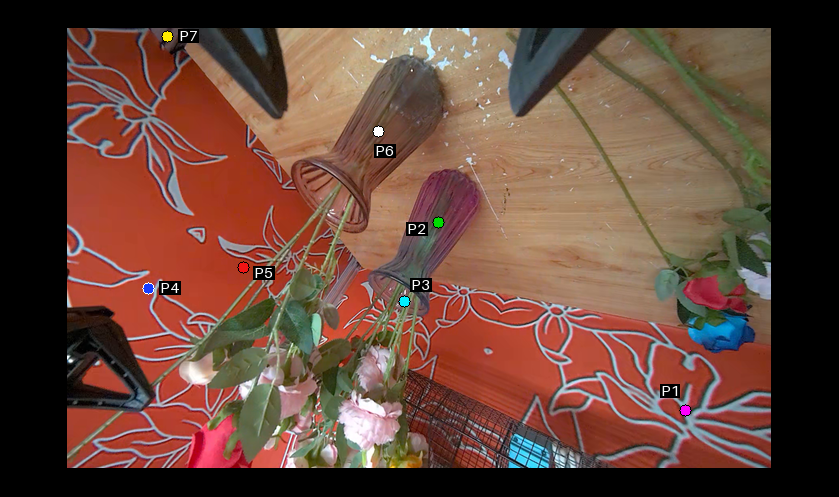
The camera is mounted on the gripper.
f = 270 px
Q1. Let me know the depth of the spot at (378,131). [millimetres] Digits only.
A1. 309

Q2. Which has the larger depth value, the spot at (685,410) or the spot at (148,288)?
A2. spot at (148,288)

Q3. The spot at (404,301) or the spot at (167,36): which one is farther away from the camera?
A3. spot at (167,36)

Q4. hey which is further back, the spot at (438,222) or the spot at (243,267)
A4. spot at (243,267)

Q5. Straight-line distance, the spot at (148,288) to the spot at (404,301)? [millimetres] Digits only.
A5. 627

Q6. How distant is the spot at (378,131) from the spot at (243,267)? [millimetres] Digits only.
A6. 655

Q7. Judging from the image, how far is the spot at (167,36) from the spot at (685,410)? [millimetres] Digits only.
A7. 1169

